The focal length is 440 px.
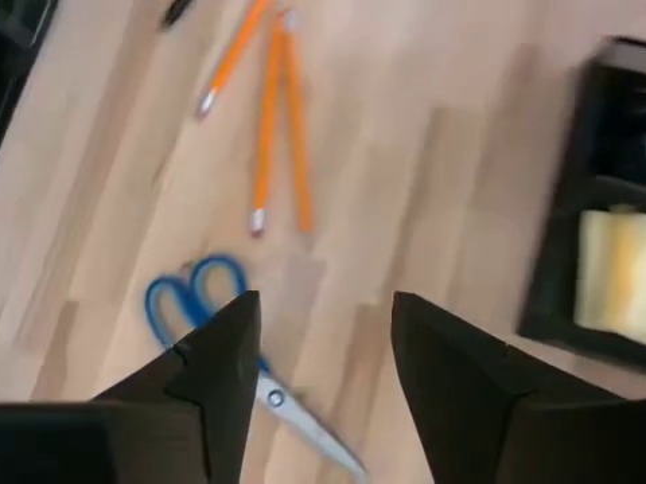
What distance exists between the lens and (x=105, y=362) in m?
0.300

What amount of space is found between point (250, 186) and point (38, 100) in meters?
0.188

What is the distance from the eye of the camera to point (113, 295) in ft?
1.007

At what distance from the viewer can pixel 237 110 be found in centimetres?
32.6

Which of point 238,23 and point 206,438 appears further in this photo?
point 238,23

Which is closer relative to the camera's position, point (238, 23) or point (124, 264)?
point (124, 264)

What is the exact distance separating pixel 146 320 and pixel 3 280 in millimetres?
116

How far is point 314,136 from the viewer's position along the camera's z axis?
32.3cm

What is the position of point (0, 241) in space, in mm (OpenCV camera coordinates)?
(-245, 0, 313)

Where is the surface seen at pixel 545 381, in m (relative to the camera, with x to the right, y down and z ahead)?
(0.033, 0.021, 0.068)

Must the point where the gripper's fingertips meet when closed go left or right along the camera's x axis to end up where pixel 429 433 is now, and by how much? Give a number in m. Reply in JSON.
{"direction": "right", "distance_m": 0.018}

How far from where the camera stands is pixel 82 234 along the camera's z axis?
0.314m

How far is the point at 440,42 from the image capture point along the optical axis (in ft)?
1.098

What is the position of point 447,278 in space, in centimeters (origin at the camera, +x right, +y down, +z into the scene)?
(8.5, 2.5, 30.7)

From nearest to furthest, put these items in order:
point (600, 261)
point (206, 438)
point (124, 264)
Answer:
point (206, 438)
point (600, 261)
point (124, 264)

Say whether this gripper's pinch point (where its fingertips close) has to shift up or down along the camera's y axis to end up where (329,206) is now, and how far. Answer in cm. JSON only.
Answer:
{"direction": "up", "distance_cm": 4.3}

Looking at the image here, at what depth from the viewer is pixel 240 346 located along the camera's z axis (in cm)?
7.6

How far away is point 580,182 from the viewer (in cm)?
30.4

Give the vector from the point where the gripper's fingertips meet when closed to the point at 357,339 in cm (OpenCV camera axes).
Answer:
(2.0, 4.9, 19.2)

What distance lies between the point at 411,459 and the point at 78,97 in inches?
14.16

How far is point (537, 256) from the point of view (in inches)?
12.15

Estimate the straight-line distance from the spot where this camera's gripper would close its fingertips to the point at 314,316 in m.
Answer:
0.197

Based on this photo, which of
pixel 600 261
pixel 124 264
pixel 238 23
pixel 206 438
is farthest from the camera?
pixel 238 23

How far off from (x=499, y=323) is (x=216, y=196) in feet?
0.709

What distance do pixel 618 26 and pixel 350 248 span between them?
0.260 meters

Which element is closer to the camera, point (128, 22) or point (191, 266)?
point (191, 266)

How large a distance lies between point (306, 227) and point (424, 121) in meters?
0.117
